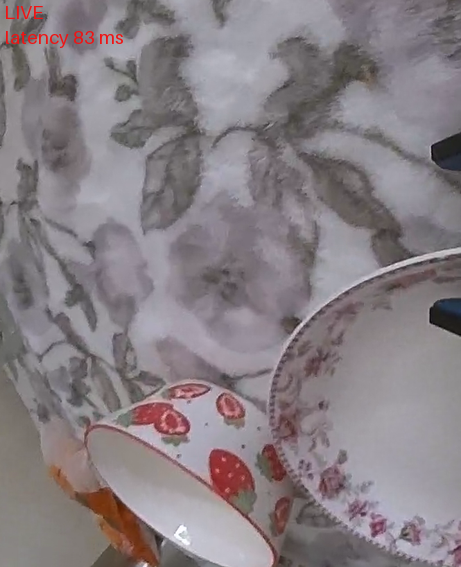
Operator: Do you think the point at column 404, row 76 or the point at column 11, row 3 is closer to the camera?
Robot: the point at column 404, row 76
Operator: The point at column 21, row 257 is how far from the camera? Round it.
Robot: 11 in
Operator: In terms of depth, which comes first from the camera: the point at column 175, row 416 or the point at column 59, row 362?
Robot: the point at column 175, row 416
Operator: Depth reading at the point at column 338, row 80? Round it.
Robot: 5 in
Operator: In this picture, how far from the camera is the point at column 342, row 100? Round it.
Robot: 5 in
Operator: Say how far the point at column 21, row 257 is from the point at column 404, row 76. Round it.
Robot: 11 in
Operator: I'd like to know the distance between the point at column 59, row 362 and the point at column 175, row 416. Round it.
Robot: 7 in
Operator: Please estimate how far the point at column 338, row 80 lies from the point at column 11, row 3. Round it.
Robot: 8 in
